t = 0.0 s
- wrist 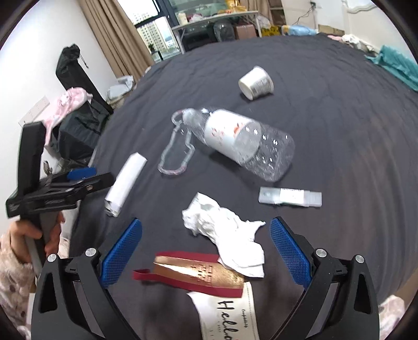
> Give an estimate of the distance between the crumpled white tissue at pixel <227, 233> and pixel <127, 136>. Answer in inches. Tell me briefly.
Looks like 13.4 inches.
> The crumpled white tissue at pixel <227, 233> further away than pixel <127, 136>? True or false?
false
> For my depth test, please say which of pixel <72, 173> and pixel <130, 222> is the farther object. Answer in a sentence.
Pixel <72, 173> is more distant.
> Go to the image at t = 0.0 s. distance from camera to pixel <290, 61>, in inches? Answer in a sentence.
That's 17.1 inches.
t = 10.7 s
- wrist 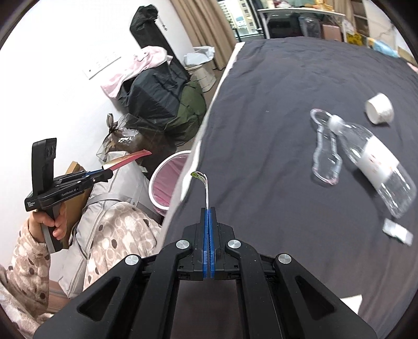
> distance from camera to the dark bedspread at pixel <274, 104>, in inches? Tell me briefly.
About 12.6 inches from the camera.
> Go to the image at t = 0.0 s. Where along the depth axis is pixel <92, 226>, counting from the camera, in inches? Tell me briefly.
Roughly 8.8 inches.
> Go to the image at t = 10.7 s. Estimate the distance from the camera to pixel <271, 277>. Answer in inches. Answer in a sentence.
Its depth is about 2.5 inches.
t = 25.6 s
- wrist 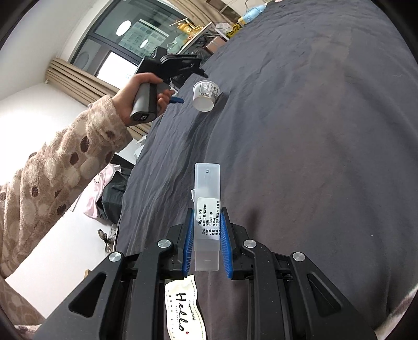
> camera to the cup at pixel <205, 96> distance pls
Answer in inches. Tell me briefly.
Approximately 12.8 inches.
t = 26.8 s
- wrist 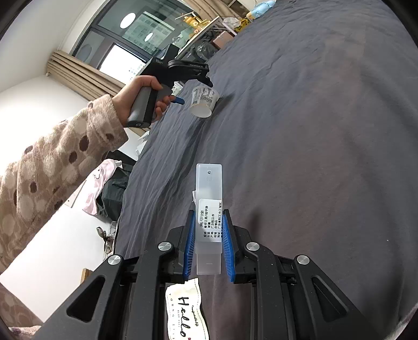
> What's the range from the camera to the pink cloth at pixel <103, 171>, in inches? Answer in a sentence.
It's roughly 43.9 inches from the lens.
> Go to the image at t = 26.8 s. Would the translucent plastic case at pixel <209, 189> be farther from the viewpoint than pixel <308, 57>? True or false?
false
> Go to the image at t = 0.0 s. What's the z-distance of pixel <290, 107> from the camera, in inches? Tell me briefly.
Looks like 10.8 inches.
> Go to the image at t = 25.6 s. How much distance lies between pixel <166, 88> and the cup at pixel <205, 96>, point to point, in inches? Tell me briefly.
About 3.9 inches.
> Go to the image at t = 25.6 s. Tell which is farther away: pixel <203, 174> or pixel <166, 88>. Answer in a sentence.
Pixel <166, 88> is further away.
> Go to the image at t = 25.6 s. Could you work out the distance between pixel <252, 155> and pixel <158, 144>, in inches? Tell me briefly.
Best guess: 18.6 inches.
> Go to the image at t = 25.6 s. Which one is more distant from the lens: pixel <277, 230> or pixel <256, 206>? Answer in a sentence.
Pixel <256, 206> is more distant.
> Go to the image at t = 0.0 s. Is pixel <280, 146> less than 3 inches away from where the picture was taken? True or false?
false
